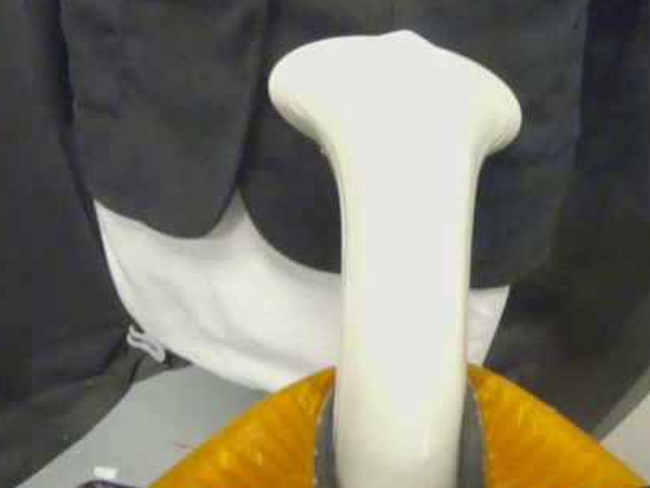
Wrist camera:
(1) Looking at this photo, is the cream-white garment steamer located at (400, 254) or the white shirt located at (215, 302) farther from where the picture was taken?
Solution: The white shirt.
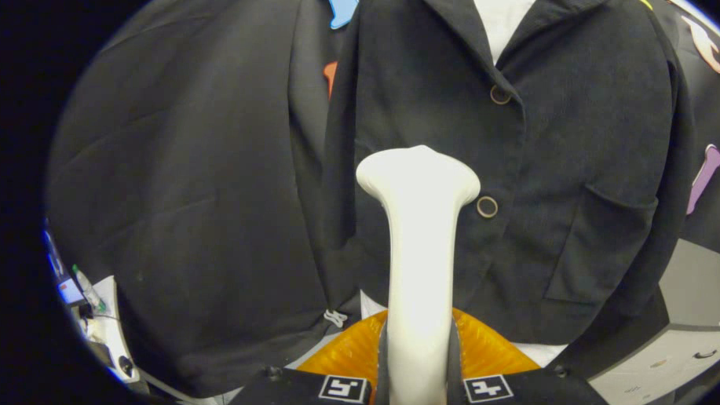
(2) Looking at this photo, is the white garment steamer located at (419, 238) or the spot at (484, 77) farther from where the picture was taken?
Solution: The spot at (484, 77).
